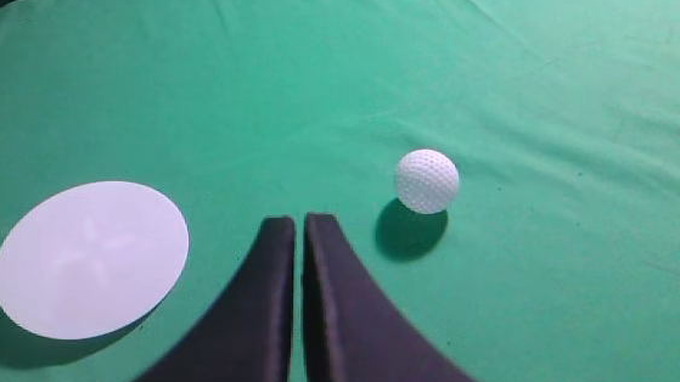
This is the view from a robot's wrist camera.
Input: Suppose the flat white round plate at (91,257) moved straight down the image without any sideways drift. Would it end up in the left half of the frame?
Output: yes
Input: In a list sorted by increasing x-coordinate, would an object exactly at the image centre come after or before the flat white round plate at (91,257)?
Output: after
